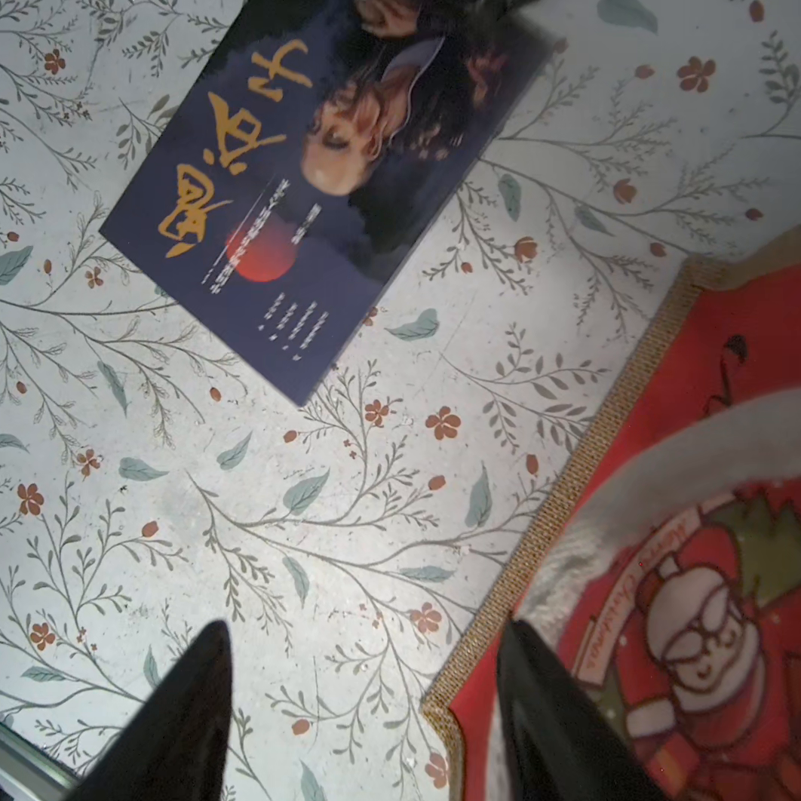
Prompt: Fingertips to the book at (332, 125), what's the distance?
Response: 25.4 cm

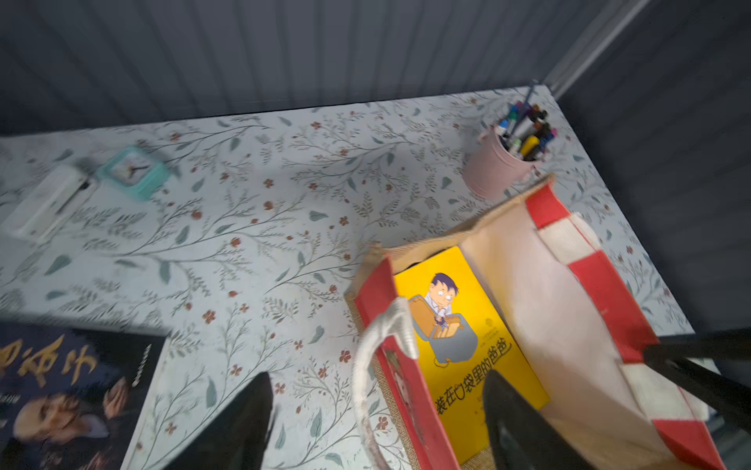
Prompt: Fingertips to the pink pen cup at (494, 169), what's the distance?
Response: 44.5 cm

